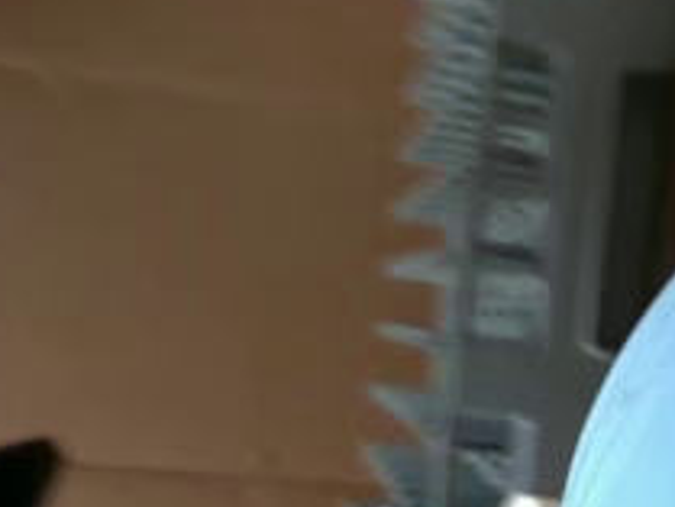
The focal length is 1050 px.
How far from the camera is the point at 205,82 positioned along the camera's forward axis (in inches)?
42.71

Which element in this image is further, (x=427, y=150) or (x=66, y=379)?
(x=66, y=379)

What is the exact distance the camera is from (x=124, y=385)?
3.509 ft

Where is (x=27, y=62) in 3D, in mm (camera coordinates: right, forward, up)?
(-288, 1078, 182)

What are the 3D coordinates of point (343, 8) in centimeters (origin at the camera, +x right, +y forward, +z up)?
(1.1, 109.7, 25.1)

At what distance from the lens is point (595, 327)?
0.51m

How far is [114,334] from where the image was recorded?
107.0 cm

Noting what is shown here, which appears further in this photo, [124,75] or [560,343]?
[124,75]

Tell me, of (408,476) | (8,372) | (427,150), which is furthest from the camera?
(8,372)

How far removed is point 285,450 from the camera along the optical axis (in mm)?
1079

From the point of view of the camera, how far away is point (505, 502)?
0.51m

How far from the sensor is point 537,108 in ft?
1.70

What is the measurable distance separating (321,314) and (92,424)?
241 mm

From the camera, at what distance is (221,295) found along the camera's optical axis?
107.9 centimetres

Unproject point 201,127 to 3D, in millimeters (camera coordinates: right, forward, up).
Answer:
(-128, 1083, 124)

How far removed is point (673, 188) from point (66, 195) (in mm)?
709

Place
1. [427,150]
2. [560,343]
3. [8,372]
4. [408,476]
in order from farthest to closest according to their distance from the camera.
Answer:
[8,372] → [427,150] → [408,476] → [560,343]

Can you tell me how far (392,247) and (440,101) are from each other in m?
0.23

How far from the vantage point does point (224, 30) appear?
1088 mm

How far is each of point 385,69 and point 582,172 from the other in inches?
23.83

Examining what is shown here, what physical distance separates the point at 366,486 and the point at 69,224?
387 millimetres

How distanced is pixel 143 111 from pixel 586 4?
640 millimetres
